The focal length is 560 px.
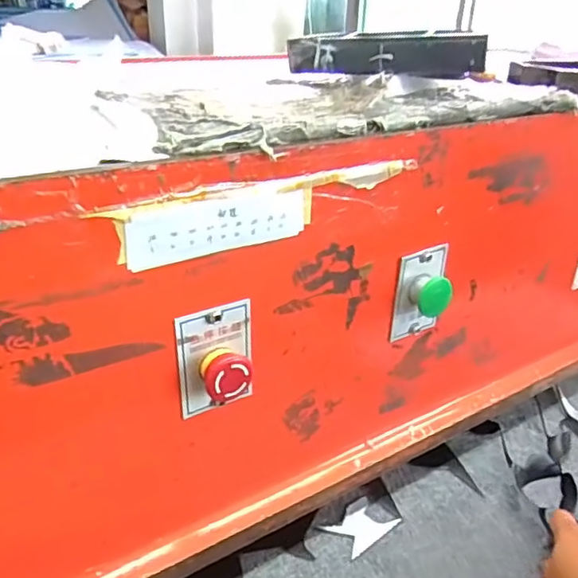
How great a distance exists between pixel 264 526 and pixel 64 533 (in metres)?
0.173

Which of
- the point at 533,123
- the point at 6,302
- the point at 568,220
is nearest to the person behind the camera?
the point at 6,302

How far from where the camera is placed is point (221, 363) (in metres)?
0.407

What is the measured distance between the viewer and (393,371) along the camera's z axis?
559 mm

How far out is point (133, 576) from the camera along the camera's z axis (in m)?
0.451

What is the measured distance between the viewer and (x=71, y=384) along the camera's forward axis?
36.9 cm

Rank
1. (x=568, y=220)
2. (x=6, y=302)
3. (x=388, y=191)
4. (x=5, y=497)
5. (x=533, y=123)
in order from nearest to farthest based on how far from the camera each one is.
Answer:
(x=6, y=302)
(x=5, y=497)
(x=388, y=191)
(x=533, y=123)
(x=568, y=220)

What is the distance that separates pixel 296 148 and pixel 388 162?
0.087 metres

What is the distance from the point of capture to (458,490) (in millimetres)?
628

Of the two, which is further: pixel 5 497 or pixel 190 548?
pixel 190 548

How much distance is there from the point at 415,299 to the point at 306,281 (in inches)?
5.09

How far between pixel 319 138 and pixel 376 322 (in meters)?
0.188

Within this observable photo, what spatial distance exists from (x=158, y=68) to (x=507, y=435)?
61.2 cm

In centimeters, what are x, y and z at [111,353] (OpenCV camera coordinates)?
(-11.9, 4.3, 37.4)

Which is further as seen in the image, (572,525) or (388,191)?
(572,525)

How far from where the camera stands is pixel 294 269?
0.432m

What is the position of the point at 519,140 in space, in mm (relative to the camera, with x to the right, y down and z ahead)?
(210, -136, 509)

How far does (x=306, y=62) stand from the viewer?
528 mm

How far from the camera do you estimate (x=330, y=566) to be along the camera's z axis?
53.8cm

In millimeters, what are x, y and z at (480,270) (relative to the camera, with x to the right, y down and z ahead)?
(197, -19, 574)

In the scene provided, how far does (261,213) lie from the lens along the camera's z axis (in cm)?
39.1

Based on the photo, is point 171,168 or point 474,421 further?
point 474,421

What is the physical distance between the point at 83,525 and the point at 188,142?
300 mm
